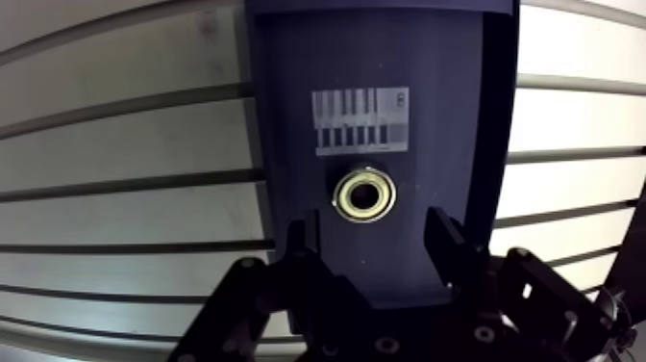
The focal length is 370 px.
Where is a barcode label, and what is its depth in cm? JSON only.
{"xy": [362, 120], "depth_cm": 18.9}
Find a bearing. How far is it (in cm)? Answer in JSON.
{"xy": [363, 194], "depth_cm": 20.3}
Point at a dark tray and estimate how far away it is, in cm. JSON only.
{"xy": [287, 116], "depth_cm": 18.7}
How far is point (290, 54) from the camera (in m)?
0.17
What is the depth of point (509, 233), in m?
0.24
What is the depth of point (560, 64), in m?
0.18
